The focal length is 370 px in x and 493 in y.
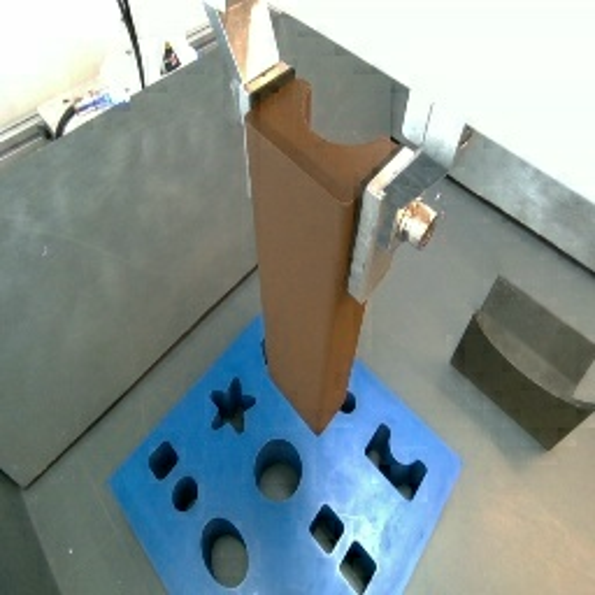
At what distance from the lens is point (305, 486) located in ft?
1.04

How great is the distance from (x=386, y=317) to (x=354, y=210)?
37.0 cm

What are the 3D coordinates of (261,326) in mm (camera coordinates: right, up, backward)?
(-32, -22, -397)

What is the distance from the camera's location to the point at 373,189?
0.11m

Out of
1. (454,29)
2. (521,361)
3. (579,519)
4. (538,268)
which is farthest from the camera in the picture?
(538,268)

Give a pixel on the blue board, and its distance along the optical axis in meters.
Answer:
[201, 500], 0.313 meters

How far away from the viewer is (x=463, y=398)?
412 millimetres

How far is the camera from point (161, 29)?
2.125ft

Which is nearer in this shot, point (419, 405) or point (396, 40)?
point (396, 40)

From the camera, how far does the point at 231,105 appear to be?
0.47 meters

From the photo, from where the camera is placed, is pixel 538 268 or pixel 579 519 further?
pixel 538 268

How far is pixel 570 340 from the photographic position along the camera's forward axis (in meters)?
0.42

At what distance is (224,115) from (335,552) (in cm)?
39.7

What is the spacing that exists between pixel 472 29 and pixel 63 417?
42.6cm

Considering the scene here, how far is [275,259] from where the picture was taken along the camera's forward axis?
0.16 metres

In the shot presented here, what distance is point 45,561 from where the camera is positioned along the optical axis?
333mm

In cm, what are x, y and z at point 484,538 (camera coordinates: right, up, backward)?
(18.5, -17.0, -34.4)

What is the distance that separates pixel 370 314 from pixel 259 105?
36.1 centimetres
